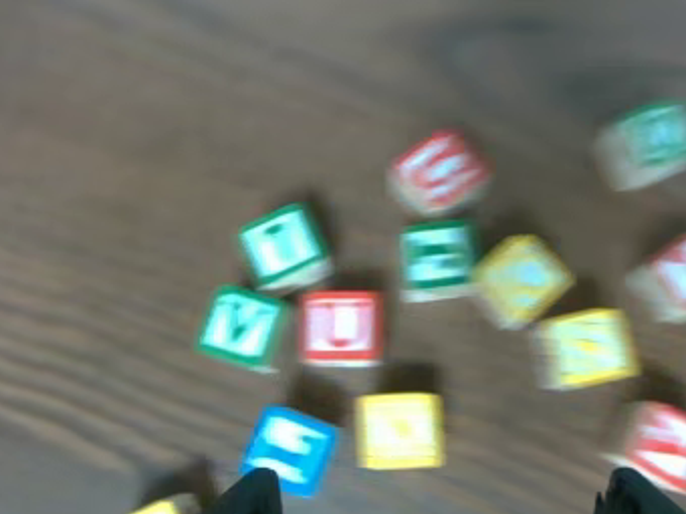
To fit around the pale-yellow-topped cube near (398,418), the fingers should spread 35mm.
Along the camera's viewing axis, the pale-yellow-topped cube near (398,418) is 275mm out.
The blue-framed cube near (295,438) sits 272mm from the camera.
